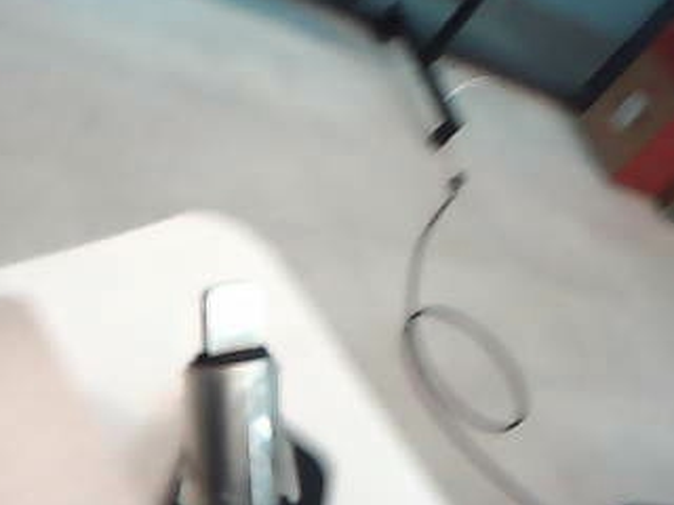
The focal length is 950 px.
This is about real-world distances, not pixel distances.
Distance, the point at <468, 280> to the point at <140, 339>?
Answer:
1.65 m
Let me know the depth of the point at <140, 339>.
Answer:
0.51 m
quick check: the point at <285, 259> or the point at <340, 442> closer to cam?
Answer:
The point at <340, 442>
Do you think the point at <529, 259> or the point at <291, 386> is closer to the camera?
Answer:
The point at <291, 386>
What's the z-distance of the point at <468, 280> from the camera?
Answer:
2.11 m
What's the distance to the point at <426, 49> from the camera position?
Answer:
2.63 m
